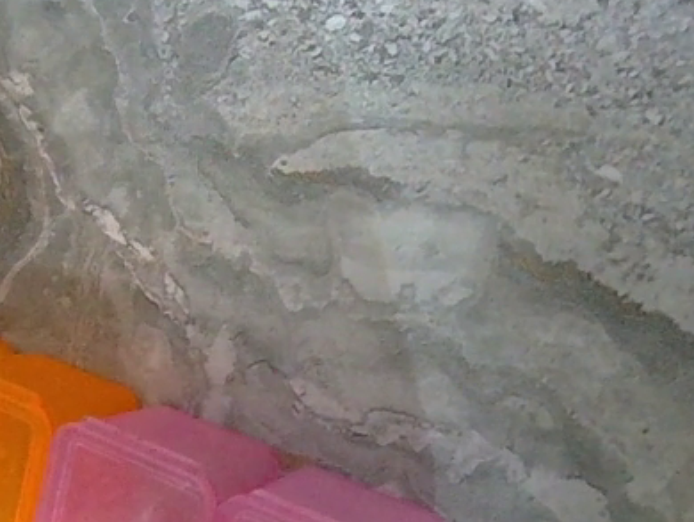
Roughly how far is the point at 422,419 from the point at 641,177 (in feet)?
0.15

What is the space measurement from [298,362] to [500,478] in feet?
0.12

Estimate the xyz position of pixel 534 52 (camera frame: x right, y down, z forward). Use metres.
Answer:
(0.027, -0.030, 0.100)

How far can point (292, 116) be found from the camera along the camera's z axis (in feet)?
0.38

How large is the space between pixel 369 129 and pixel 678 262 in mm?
50

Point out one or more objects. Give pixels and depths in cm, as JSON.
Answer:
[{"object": "marble table", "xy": [534, 152], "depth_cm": 10.0}]

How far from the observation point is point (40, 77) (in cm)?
13.5

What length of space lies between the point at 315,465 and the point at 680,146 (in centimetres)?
7.2

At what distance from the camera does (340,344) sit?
0.360ft

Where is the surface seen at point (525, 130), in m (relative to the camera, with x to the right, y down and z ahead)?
(0.026, -0.019, 0.100)

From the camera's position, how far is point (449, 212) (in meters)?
0.10

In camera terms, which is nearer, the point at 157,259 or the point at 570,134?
the point at 570,134

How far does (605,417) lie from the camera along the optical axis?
9.4 centimetres

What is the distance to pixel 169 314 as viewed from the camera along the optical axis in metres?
0.12

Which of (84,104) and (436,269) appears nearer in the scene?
(436,269)

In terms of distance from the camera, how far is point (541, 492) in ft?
0.32

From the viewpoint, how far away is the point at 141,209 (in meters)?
0.12
